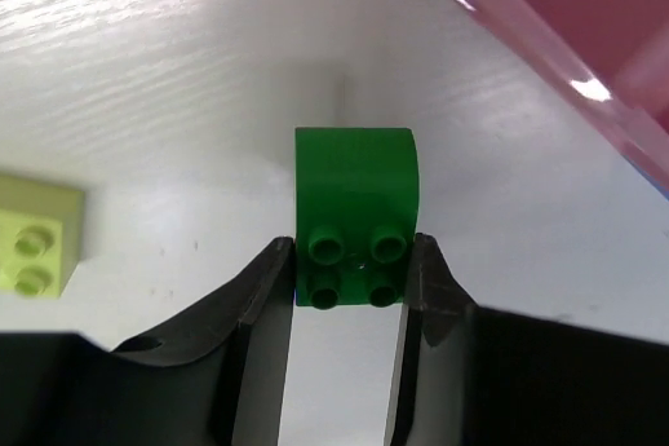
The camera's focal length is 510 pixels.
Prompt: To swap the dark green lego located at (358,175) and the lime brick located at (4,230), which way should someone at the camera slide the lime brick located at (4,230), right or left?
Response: right

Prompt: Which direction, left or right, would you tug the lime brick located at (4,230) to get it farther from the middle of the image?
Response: left

